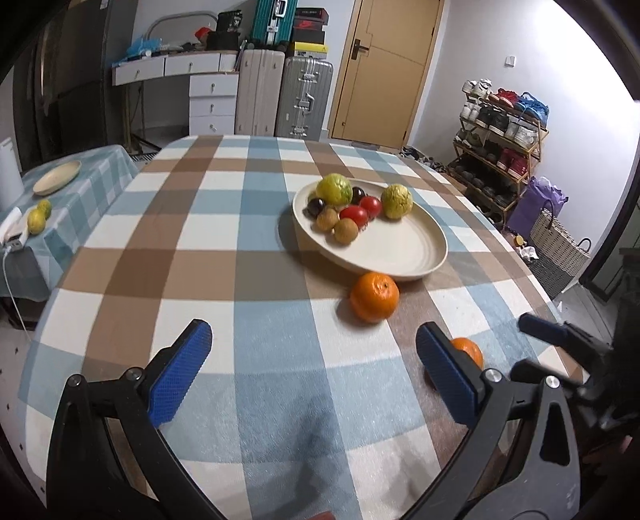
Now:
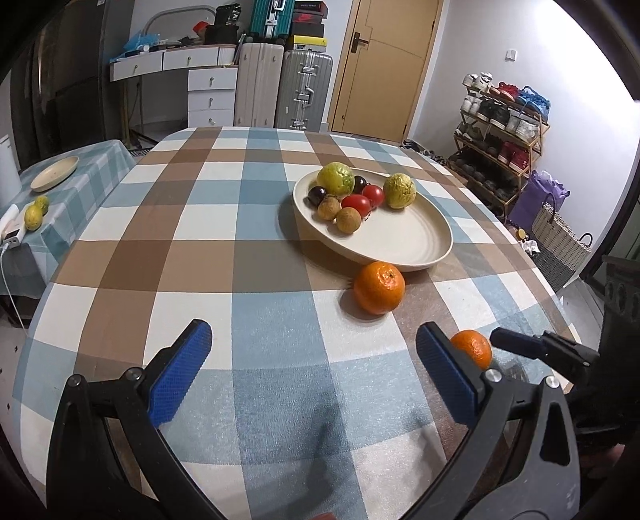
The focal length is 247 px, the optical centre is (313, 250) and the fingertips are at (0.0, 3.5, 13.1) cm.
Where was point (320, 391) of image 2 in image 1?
[317, 394]
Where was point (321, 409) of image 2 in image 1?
[318, 411]
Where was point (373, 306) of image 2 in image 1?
[368, 314]
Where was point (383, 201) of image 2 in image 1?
[380, 211]
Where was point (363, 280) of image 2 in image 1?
[359, 290]
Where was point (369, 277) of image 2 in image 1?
[364, 287]
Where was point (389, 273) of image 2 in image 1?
[383, 284]
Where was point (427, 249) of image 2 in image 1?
[422, 258]
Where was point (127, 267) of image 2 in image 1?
[131, 274]
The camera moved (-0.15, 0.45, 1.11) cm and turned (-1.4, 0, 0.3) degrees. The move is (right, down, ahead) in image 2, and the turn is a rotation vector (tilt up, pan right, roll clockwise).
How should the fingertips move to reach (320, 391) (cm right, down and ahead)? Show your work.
Match in image 1: (317, 394)
Lens distortion: too large to triangulate
Estimated depth ≈ 16.5 cm
Right of the camera ≈ 0.5 cm
Down from the camera ≈ 10.6 cm
Offset = (right, down, depth) − fingertips = (0.5, 10.6, 16.5) − (0.0, 3.5, 13.1) = (0.5, 7.1, 3.4) cm
Between the fingers? no
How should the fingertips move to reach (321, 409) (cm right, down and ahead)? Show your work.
Match in image 1: (318, 411)
Lens distortion: too large to triangulate
Estimated depth ≈ 15.4 cm
Right of the camera ≈ 0.6 cm
Down from the camera ≈ 11.7 cm
Offset = (right, down, depth) − fingertips = (0.6, 11.7, 15.4) − (0.0, 3.5, 13.1) = (0.6, 8.2, 2.3) cm
Between the fingers? no
